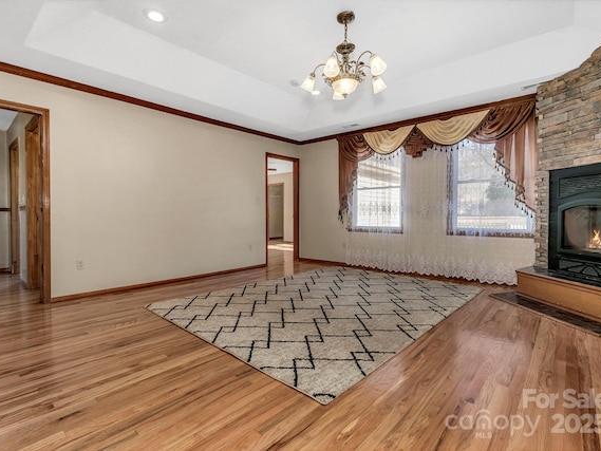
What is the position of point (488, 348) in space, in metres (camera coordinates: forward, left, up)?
(2.36, -1.42, -0.93)

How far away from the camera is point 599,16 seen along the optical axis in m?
2.91

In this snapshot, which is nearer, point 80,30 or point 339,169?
point 80,30

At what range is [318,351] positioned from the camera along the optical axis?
2.28 meters

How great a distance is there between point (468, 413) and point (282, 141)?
5.58m

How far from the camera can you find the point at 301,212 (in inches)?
264

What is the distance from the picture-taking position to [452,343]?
2.44 meters

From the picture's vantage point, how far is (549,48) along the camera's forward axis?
335 centimetres

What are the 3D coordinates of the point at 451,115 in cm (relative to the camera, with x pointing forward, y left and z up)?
(462, -224, 163)

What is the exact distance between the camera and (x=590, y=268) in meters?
3.20

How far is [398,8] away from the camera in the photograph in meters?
2.85

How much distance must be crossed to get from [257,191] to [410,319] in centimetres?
377

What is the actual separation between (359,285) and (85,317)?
3269mm

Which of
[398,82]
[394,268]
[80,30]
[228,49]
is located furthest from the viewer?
[394,268]

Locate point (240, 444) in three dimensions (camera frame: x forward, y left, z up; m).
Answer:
(1.36, 0.27, -0.97)

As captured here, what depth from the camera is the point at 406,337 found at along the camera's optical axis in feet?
8.34

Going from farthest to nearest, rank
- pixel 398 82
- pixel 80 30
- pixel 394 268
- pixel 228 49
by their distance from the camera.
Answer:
pixel 394 268 → pixel 398 82 → pixel 228 49 → pixel 80 30

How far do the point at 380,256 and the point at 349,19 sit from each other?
367cm

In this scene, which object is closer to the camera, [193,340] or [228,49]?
[193,340]

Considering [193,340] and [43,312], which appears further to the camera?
[43,312]

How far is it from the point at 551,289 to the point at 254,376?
324 cm

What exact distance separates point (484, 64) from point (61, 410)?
500 cm

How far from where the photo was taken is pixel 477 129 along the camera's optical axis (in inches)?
172
